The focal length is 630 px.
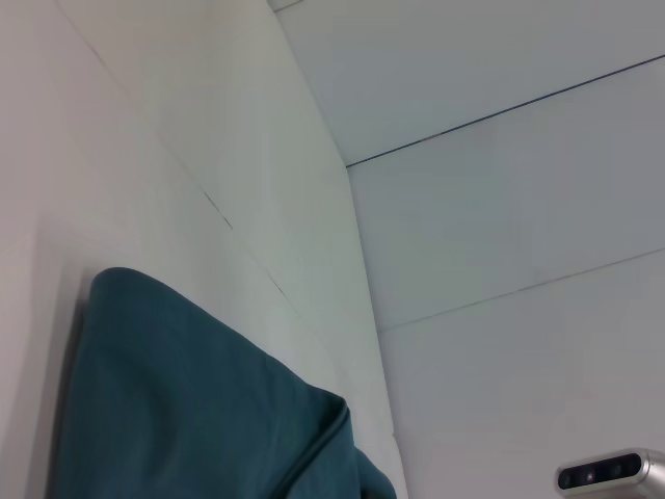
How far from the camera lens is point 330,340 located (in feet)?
2.454

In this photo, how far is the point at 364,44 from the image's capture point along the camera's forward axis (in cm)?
107.1

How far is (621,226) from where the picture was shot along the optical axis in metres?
1.015

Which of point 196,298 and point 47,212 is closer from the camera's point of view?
point 47,212

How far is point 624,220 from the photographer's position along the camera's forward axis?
3.335 feet

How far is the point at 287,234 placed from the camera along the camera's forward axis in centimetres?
69.4

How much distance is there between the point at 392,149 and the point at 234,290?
0.840 metres

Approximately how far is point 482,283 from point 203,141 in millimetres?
667

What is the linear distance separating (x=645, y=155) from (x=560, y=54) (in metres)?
0.232

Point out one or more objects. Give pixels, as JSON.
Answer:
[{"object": "blue shirt", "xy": [187, 415]}]

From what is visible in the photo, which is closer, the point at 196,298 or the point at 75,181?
the point at 75,181

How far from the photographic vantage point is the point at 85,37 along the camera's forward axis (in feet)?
1.242

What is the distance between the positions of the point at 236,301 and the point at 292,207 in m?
0.289

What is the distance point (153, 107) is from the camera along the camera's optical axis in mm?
444

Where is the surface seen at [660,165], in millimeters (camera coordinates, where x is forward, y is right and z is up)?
(1038, 543, 143)

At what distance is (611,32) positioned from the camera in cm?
110.5

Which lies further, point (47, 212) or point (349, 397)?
point (349, 397)

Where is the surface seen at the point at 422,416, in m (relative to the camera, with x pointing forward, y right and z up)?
(0.991, 0.151, -0.254)
